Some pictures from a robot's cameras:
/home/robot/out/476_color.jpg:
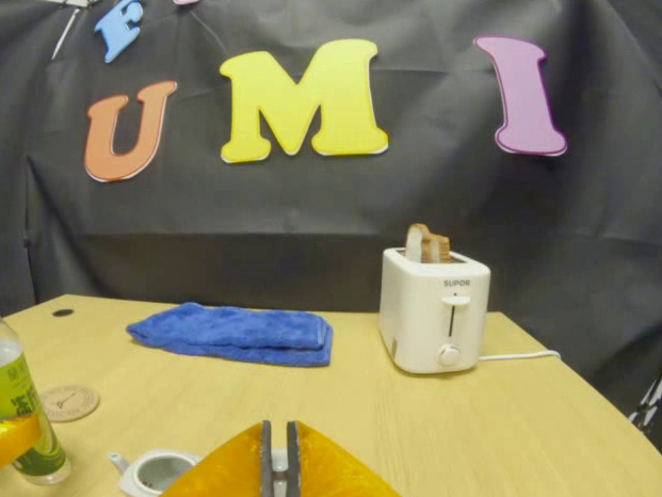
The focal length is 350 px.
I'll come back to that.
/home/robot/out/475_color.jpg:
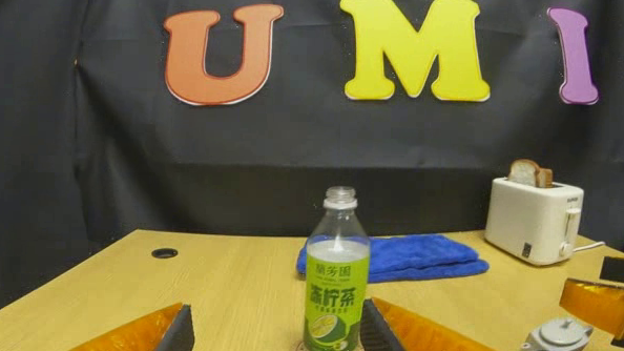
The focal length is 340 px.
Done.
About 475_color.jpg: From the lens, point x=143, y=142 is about 706mm away.
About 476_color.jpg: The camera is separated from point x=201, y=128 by 708mm.
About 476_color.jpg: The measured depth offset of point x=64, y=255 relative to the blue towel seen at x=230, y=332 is 250mm.
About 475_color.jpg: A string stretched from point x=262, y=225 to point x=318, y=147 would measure 226mm.
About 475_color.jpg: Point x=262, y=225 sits 716mm from the camera.
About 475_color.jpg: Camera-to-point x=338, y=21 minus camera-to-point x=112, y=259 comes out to 183mm.
